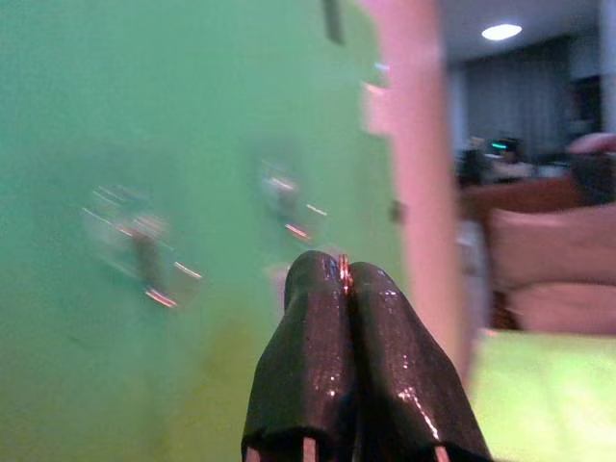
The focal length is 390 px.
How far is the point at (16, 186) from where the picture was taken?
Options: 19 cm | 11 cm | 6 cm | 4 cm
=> 11 cm
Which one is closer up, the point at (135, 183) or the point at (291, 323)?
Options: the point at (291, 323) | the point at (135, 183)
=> the point at (291, 323)
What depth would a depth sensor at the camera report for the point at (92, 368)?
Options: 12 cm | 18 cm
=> 12 cm
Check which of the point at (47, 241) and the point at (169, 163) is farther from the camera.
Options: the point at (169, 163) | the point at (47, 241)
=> the point at (169, 163)
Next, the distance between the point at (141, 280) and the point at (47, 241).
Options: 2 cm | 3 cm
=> 3 cm
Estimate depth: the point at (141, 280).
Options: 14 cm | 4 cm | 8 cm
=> 14 cm
